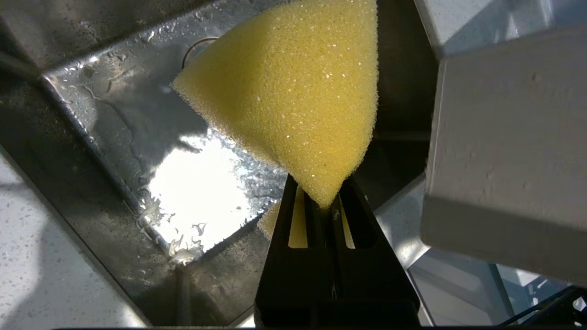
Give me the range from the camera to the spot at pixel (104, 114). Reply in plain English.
Measured from the camera, the spot at pixel (104, 114) is 490 mm away.
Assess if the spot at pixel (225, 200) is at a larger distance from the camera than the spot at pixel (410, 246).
Yes.
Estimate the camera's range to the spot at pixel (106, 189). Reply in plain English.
The spot at pixel (106, 189) lies at roughly 463 mm from the camera.
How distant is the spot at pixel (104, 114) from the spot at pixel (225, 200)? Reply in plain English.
distance from the spot at pixel (225, 200) to the spot at pixel (104, 114) is roughly 247 mm
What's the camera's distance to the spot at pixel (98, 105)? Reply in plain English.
The estimated depth of the spot at pixel (98, 105) from the camera is 484 mm.
